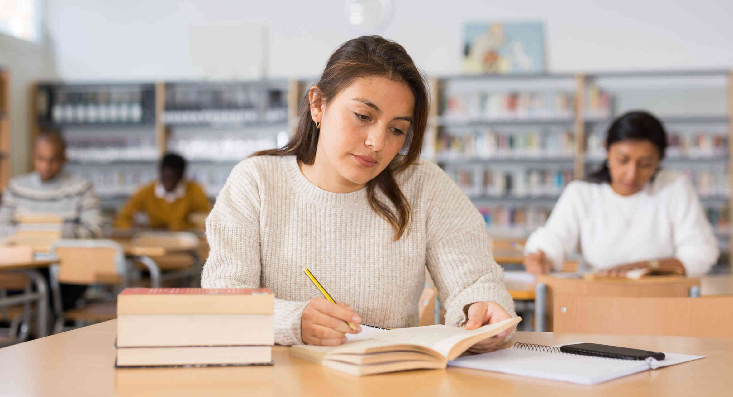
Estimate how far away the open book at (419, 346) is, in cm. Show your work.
Edges: (290, 349), (514, 327)
Actual size across the line of sight ~ 32.1 cm
Size in pixels = sqrt((514 - 290)**2 + (349 - 327)**2) = 225 px
Focal length ~ 700 px
Depth = focal length * actual size / size in pixels = 700 * 32.1 / 225 = 99.9 cm
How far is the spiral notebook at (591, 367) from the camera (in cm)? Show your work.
Edges: (448, 364), (702, 356)
Actual size across the line of sight ~ 37.0 cm
Size in pixels = sqrt((702 - 448)**2 + (364 - 356)**2) = 254 px
Depth = focal length * actual size / size in pixels = 700 * 37.0 / 254 = 102.0 cm
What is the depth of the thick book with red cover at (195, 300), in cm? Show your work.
Edges: (116, 302), (273, 301)
Actual size across the line of sight ~ 21.3 cm
Size in pixels = sqrt((273 - 116)**2 + (302 - 301)**2) = 157 px
Depth = focal length * actual size / size in pixels = 700 * 21.3 / 157 = 95.0 cm
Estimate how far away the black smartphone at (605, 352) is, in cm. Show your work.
Edges: (560, 346), (665, 357)
Actual size across the line of sight ~ 16.3 cm
Size in pixels = sqrt((665 - 560)**2 + (357 - 346)**2) = 106 px
Depth = focal length * actual size / size in pixels = 700 * 16.3 / 106 = 107.6 cm
